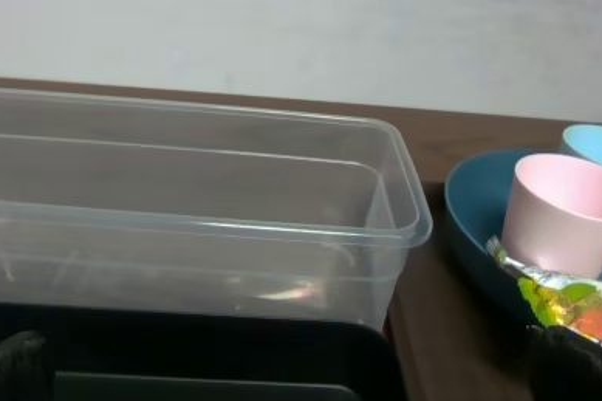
how far ahead of the gripper tips is the black tray at (181, 383) along its axis

Around 4.8 inches.

Sideways distance, fingertips to the black tray at (181, 383)?

2.3 inches left.

How far across, left or right, is the pink cup at (579, 236) from the jaws?

6.5 inches right.

How much more must the gripper move forward for its fingers to be level with the pink cup at (579, 236)?

Around 6.8 inches.

